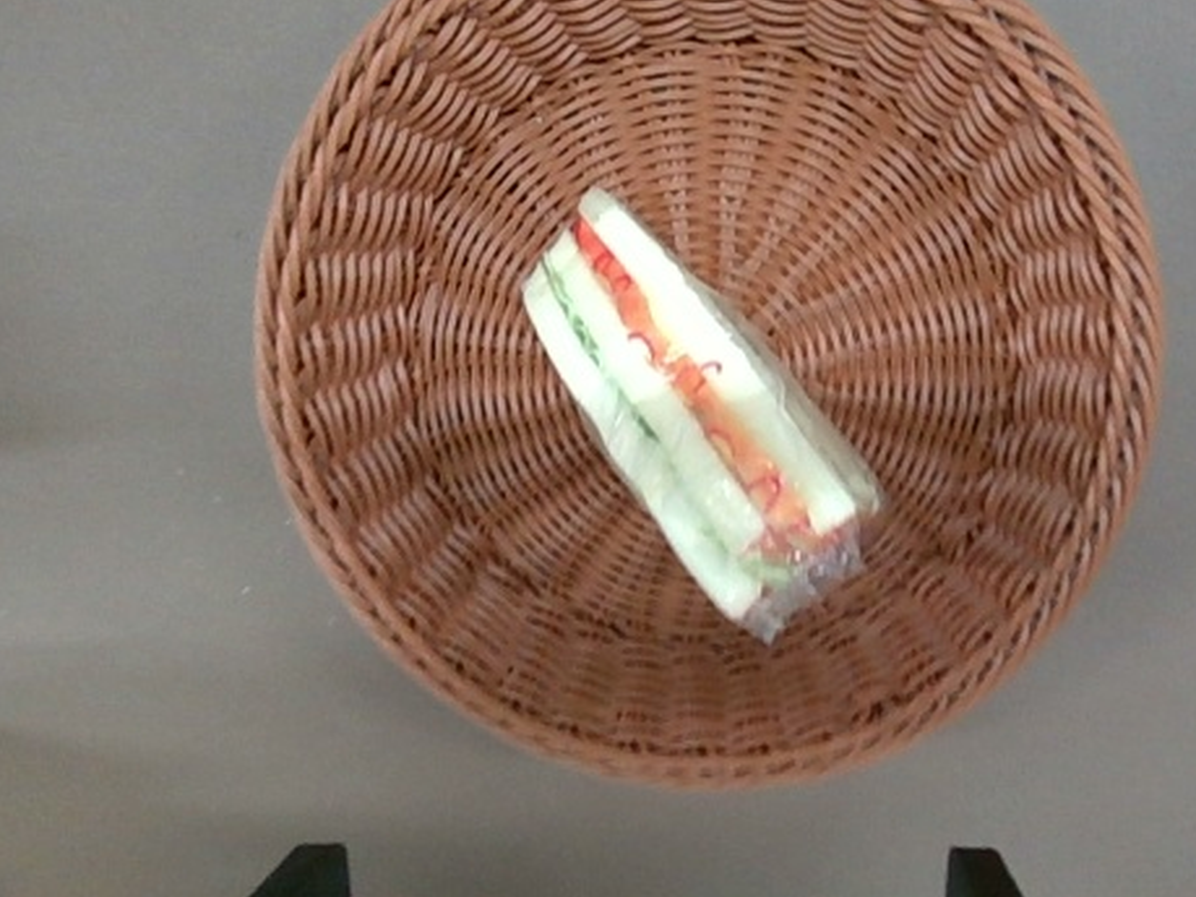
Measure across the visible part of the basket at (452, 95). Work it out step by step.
Physical span ≈ 28.8 cm
Opposite edges: (256, 341), (1158, 341)
Apparent span = 1158 − 256 = 902 px
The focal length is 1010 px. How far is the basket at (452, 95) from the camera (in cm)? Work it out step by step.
Depth = focal length × physical span ÷ apparent span = 1010 × 28.8 ÷ 902 = 32.2 cm
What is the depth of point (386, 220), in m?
0.341
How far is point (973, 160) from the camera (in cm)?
33.8
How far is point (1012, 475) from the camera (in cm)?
36.5
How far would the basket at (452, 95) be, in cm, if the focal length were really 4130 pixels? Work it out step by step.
Depth = focal length × physical span ÷ apparent span = 4130 × 28.8 ÷ 902 = 131.9 cm
